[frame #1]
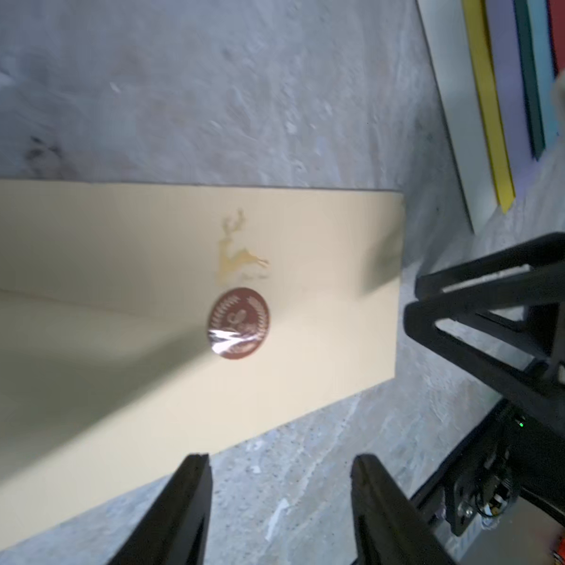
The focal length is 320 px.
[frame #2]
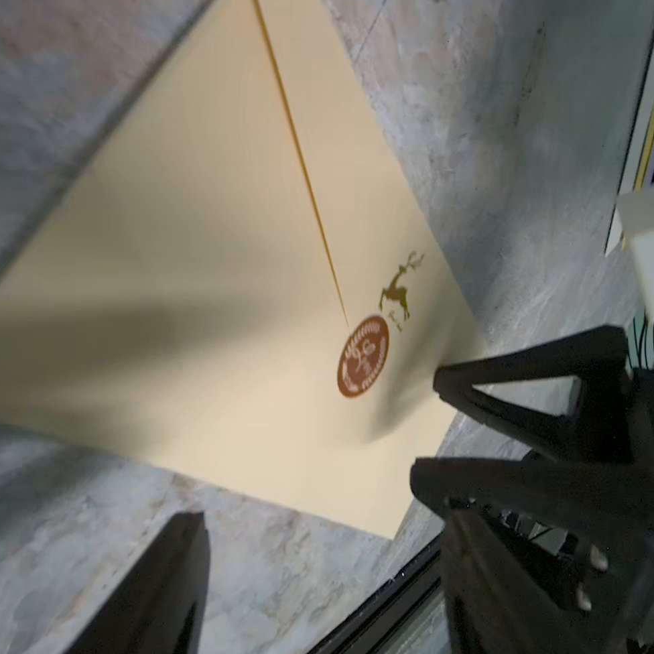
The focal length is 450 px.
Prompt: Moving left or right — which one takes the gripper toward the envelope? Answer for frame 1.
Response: Left.

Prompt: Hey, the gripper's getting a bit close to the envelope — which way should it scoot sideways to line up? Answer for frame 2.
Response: Left.

